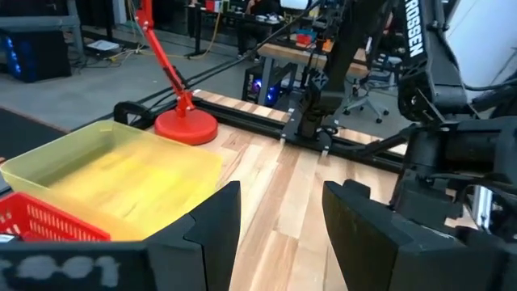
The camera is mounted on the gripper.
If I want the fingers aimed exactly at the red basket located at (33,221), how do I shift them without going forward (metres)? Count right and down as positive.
-0.298, 0.143
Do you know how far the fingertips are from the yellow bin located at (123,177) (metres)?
0.434
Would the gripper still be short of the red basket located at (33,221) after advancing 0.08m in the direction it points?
Yes
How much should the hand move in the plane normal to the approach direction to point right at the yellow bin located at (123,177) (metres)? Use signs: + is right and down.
-0.254, 0.150
